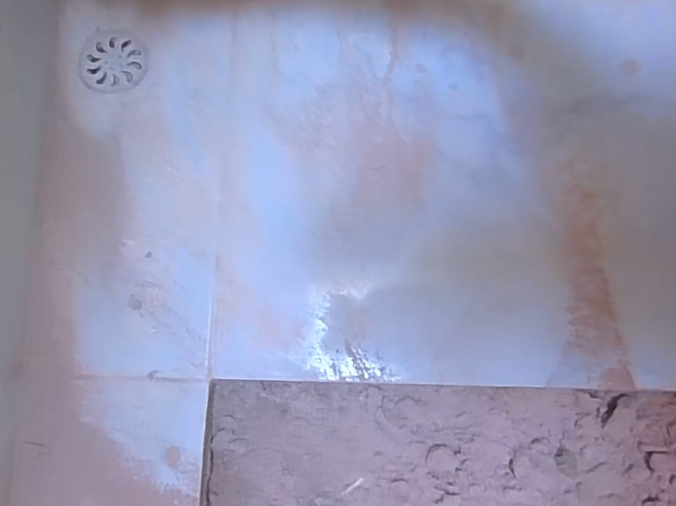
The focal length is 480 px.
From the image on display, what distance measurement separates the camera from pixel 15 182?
47.2 cm

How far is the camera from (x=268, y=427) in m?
0.473

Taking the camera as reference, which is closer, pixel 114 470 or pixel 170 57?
pixel 114 470

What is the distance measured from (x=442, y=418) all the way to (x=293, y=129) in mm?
334

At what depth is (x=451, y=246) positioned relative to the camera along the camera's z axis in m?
0.489

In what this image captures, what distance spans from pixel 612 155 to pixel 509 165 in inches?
4.10

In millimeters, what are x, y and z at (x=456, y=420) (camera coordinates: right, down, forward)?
(118, 166, 475)

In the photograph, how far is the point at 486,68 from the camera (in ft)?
1.690

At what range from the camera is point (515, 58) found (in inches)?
20.30

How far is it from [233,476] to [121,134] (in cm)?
36.9

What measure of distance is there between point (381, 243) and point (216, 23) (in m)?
0.306

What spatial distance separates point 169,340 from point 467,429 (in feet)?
1.001

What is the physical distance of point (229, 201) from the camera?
1.604 feet

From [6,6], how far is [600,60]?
2.030 feet

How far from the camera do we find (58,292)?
0.474m

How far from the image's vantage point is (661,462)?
1.556ft

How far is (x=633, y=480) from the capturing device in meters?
0.476

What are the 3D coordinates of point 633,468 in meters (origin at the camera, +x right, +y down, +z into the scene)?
(0.295, 0.215, 0.478)

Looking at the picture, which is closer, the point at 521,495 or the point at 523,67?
the point at 521,495

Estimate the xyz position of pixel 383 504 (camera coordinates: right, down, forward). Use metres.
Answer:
(0.044, 0.247, 0.468)

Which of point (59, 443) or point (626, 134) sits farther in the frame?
point (626, 134)
